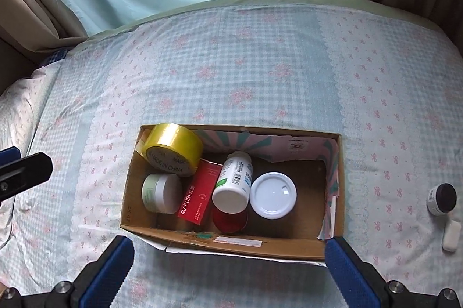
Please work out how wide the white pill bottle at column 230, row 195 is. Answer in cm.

4.7 centimetres

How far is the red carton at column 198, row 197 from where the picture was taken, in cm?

36.2 centimetres

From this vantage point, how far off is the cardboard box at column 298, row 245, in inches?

11.8 inches

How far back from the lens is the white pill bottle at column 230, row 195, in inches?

12.0 inches

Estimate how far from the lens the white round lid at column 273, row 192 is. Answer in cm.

32.5 centimetres

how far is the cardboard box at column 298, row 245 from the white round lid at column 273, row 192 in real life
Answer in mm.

85 millimetres

